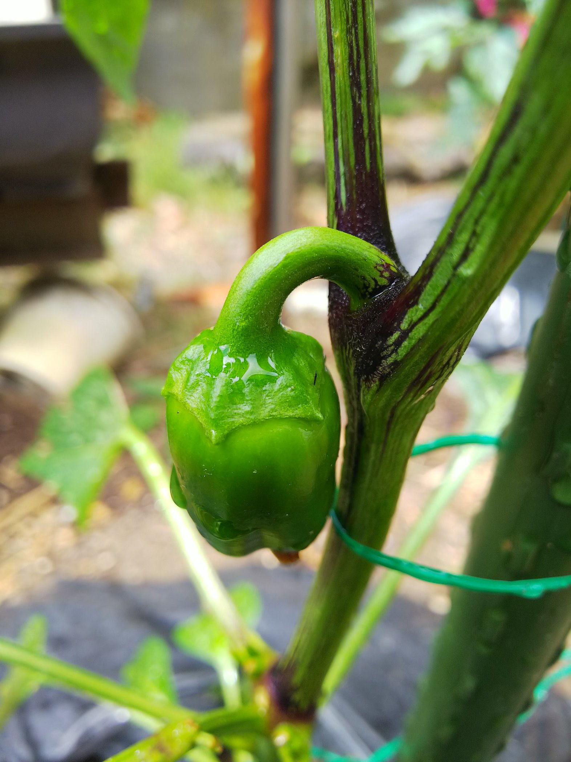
### How wide does the blurred green leaf located at (x=81, y=441) measure?
Options: 2.7 cm | 4.3 cm
2.7 cm

### Check the length of the green bell pepper located at (x=266, y=401).
Options: 23.7 cm | 11.6 cm | 5.7 cm
5.7 cm

### Before I pick it up, is the green bell pepper located at (x=266, y=401) wider than 6.2 cm?
Options: Yes | No
No

### In the actual world, the curved pepper stem located at (x=300, y=268) is how far from the green bell pepper located at (x=266, y=401)?
Options: 2.4 cm | 1.2 cm | 0.6 cm | 4.8 cm
2.4 cm

